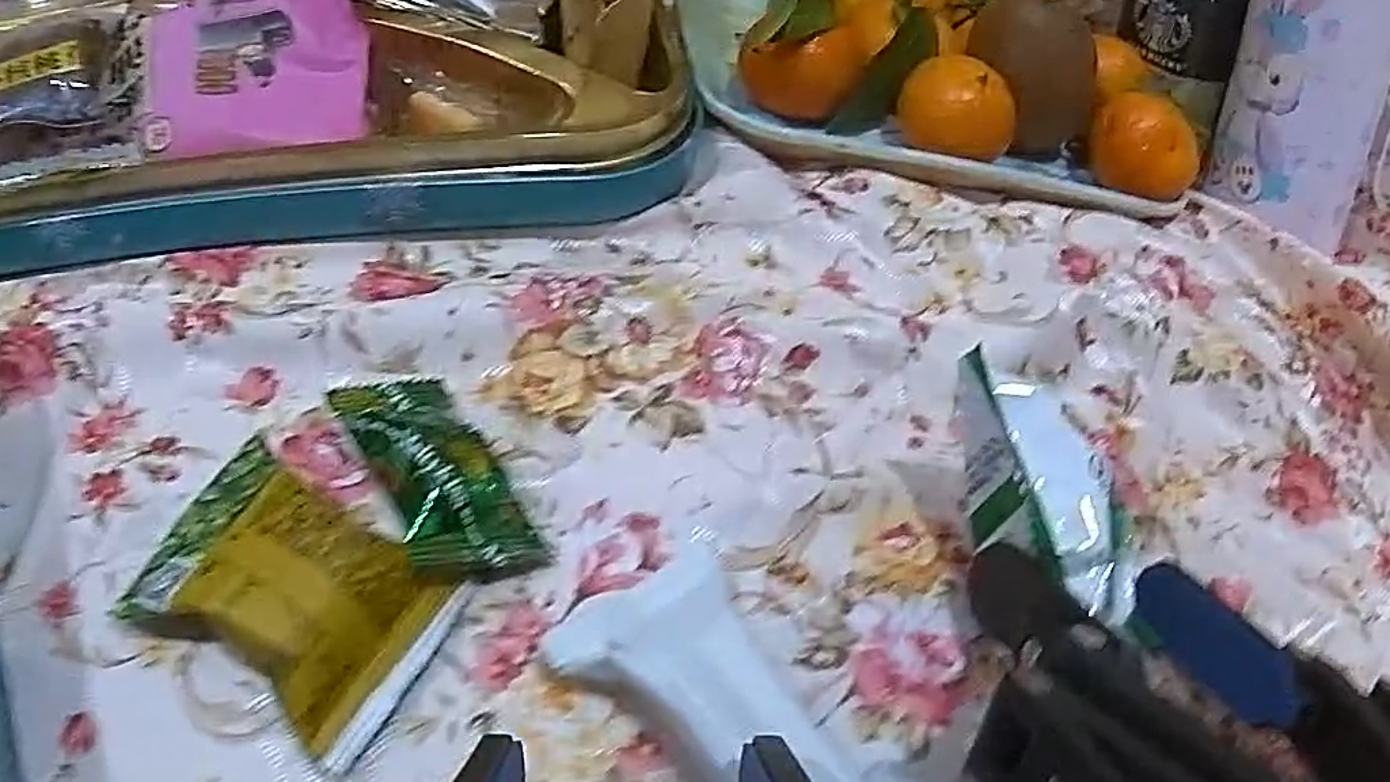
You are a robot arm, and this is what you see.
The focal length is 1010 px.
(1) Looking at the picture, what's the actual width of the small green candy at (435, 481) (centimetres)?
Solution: 2.5 centimetres
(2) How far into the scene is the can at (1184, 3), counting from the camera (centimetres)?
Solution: 32.1 centimetres
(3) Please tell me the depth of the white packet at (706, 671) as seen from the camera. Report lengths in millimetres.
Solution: 192 millimetres
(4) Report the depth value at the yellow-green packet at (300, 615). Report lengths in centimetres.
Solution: 18.9 centimetres
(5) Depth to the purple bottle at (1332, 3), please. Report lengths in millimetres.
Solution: 262 millimetres
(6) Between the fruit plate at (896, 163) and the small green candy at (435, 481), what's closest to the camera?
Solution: the small green candy
